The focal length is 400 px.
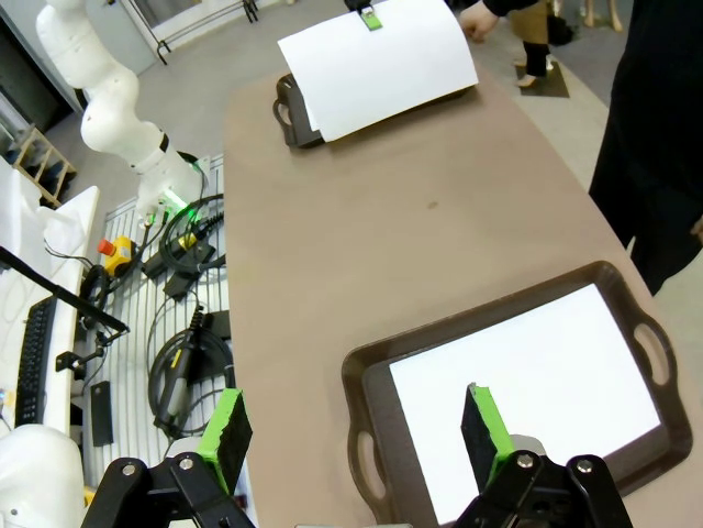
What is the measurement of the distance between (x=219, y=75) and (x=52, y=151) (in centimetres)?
170.0

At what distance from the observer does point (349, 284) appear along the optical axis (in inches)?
22.77

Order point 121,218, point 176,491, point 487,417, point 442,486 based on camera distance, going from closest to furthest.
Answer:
1. point 176,491
2. point 487,417
3. point 442,486
4. point 121,218

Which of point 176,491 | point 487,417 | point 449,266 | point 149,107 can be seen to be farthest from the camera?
point 149,107

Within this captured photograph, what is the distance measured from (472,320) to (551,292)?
0.376 feet

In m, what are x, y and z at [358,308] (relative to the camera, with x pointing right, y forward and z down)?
(0.009, 0.555, 0.047)

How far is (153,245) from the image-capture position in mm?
919

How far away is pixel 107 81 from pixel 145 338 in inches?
22.81

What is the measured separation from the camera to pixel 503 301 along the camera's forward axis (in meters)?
0.474

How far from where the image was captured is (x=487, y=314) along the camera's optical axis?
1.573ft

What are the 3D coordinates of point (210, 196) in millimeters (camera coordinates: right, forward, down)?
(-366, 964, -202)

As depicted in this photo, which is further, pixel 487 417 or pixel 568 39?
pixel 568 39

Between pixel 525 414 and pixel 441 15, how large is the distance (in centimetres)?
64.2

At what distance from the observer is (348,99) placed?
644 mm

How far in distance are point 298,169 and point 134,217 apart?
631 mm

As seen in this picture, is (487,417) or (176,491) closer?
(176,491)

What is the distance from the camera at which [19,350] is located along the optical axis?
2.698 feet

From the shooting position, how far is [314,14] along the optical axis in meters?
3.216

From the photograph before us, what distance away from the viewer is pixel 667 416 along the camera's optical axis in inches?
13.84

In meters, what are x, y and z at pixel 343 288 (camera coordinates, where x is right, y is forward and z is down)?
(-0.013, 0.577, 0.020)

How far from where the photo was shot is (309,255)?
623mm

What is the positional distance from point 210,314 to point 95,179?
9.406 feet
